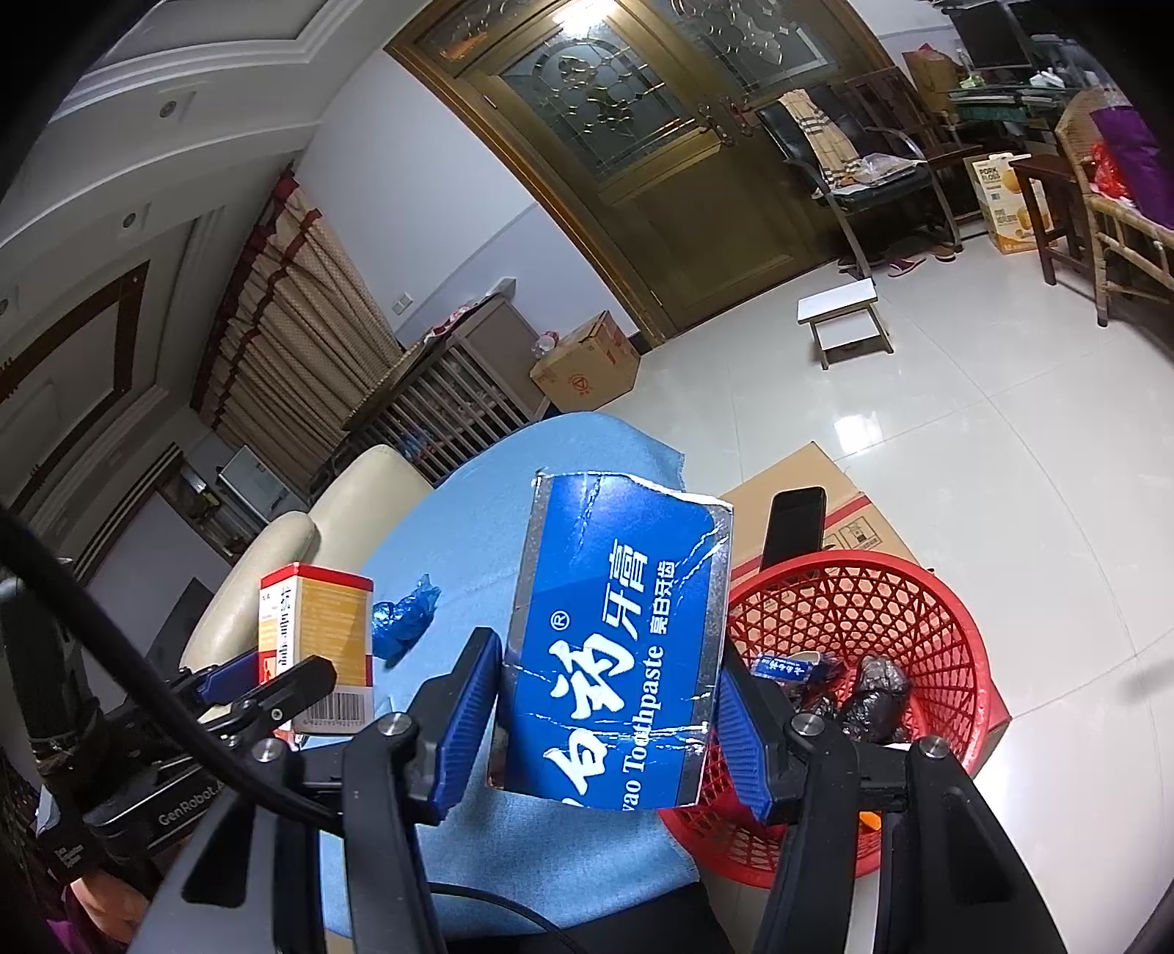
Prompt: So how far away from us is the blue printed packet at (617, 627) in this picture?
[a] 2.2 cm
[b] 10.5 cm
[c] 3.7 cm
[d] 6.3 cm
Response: b

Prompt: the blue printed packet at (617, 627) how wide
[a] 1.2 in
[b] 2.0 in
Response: b

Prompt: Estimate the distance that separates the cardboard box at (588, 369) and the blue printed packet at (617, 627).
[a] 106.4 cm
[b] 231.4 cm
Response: b

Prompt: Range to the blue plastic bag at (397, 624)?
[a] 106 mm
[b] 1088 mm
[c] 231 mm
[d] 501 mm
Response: d

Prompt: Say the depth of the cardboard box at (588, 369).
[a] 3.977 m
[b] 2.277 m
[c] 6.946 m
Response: b

